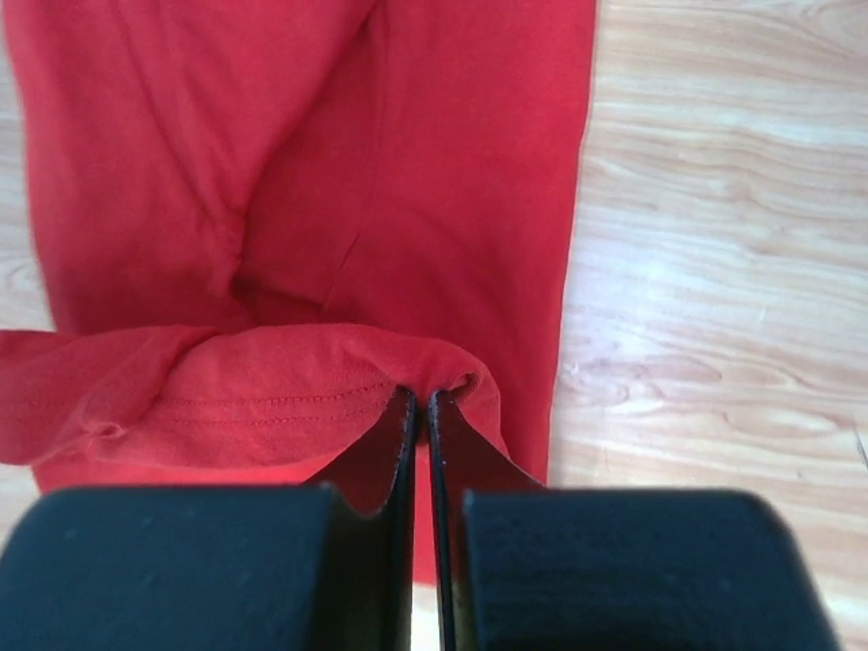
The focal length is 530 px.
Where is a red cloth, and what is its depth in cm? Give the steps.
Pixel: (303, 204)
Endpoints: (37, 245), (567, 245)
Apparent size = 567 - 37 = 530 px
True size ≈ 23.4 cm
Distance from the camera = focal length × true size / apparent size = 530 × 23.4 / 530 = 23.4 cm
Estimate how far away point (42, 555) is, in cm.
3.2
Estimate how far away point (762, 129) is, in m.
0.19
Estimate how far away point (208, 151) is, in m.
0.21
